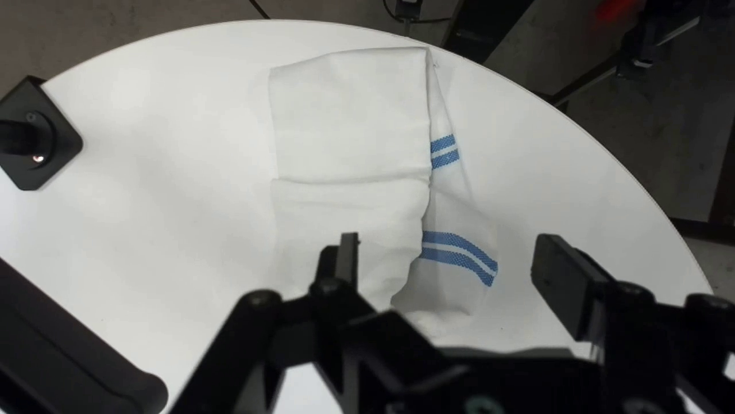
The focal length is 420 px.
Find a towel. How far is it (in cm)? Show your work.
Position in the image: (371, 180)
Edge pixels: (271, 192), (470, 192)
Apparent size = 470 - 271 = 199 px
Actual size ≈ 18.5 cm
Distance = focal length · actual size / apparent size = 420 · 18.5 / 199 = 39.0 cm
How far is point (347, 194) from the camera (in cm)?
39.2
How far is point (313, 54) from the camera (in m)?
0.39
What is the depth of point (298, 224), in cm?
39.5
